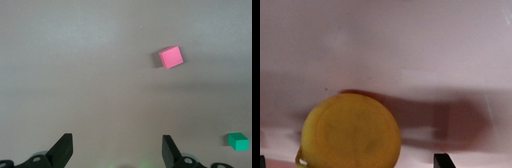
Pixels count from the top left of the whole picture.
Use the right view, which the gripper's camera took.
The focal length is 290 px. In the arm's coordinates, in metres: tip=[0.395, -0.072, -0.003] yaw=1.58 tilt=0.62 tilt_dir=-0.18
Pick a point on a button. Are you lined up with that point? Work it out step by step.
Button: pixel (350, 153)
Spot straight below the gripper: (350, 158)
Offset right in the picture ≈ 0.008 m
Offset up in the picture ≈ 0.055 m
Picture right, in the arm's axes = (cos(yaw), sin(yaw)) = (cos(1.58), sin(1.58)) = (-0.009, 1.000)
Picture up, in the arm's axes = (-sin(yaw), cos(yaw)) = (-1.000, -0.009)
Move = offset right × picture right + offset up × picture up = 0.008 × (-0.009, 1.000) + 0.055 × (-1.000, -0.009) = (-0.055, 0.008) m
Target = tip + move = (0.395, -0.072) + (-0.055, 0.008) = (0.340, -0.064) m
Length of the move = √((-0.055)² + 0.008²) = 0.056 m
Lined up (within 0.02 m)? 0.056 ≥ 0.02, so no
